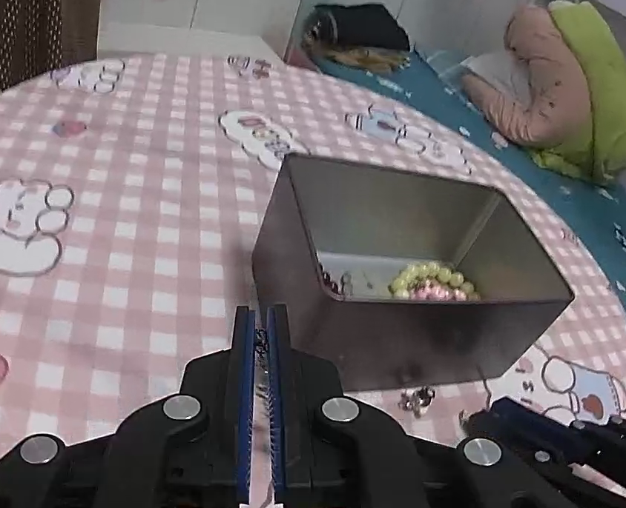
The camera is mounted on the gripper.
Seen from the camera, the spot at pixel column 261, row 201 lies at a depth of 0.30 meters.
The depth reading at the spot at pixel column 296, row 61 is 1.56 meters.
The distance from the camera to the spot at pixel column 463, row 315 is 0.19 meters.
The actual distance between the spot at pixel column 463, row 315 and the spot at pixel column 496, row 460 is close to 0.12 meters.
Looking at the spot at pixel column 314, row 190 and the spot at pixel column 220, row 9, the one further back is the spot at pixel column 220, row 9.
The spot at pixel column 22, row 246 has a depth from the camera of 0.21 meters.
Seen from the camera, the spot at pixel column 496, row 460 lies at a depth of 0.07 meters.
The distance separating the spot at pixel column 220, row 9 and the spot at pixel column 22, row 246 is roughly 1.51 meters.
